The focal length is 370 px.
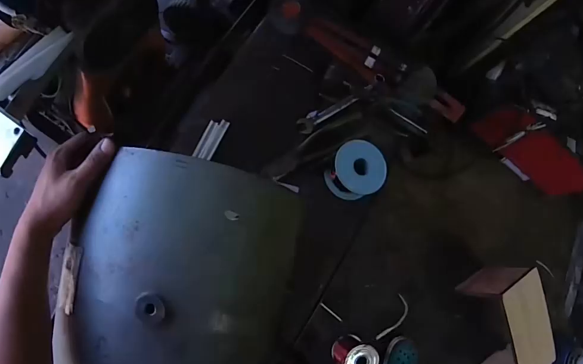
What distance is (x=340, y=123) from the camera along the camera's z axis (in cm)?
72.1

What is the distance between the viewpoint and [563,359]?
3.387 ft

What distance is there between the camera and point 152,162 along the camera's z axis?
349 millimetres

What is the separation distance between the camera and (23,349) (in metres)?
0.242

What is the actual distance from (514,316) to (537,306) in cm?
10.1

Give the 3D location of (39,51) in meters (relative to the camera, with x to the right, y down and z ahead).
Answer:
(-0.308, -0.181, 0.364)

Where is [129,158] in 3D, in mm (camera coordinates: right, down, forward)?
(-165, -28, 350)

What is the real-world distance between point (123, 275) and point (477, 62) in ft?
3.619

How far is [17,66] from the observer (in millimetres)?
350

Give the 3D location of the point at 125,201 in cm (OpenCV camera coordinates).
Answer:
(-16.5, 1.6, 34.0)

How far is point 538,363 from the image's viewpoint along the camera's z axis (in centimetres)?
84.4

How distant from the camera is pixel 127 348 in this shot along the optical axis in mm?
304

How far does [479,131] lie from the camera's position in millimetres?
1140

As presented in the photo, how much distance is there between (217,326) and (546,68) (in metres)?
1.054

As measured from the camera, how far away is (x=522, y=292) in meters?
0.882
